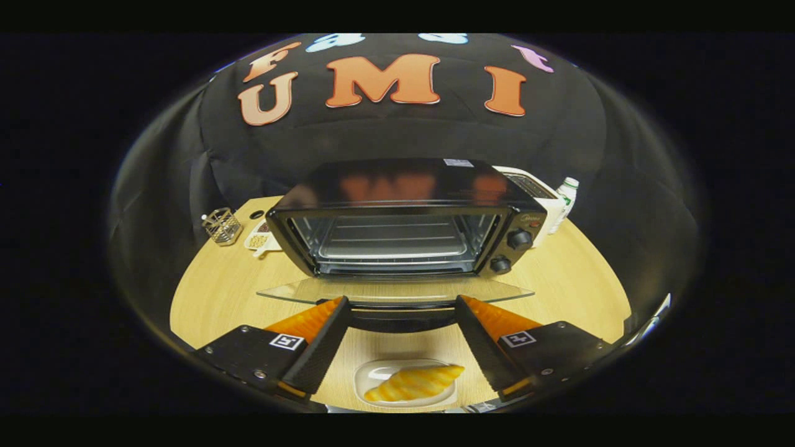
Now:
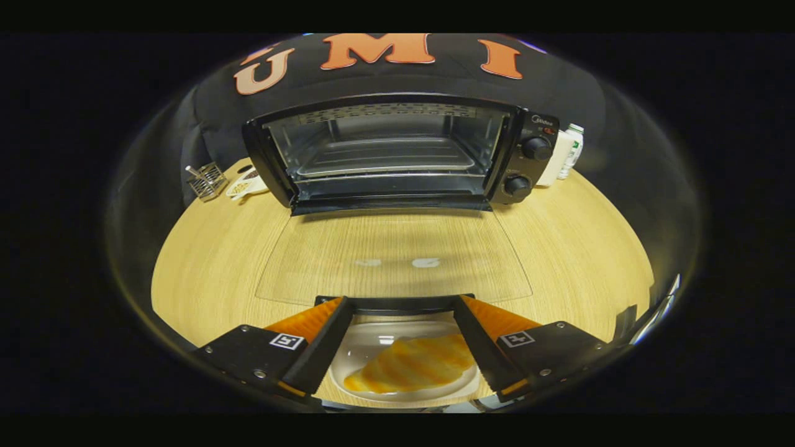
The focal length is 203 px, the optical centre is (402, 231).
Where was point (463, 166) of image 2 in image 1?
[457, 252]
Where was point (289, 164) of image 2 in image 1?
[311, 246]
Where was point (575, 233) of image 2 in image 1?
[555, 292]
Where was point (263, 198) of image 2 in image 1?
[281, 256]
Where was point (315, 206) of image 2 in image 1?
[334, 277]
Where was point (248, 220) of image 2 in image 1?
[271, 279]
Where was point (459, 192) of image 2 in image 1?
[453, 270]
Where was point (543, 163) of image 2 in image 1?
[525, 249]
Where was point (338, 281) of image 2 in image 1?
[358, 342]
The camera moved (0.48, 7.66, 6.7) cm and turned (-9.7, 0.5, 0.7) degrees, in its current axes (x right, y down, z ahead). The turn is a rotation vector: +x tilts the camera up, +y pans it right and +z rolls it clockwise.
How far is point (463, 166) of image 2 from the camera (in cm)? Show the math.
Match in image 1: (457, 252)
Lens distortion: too large to triangulate
Depth by eye ≈ 24.2 cm
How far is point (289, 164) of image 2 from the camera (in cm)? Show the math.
Match in image 1: (311, 246)
Lens distortion: too large to triangulate
Depth by eye ≈ 22.8 cm
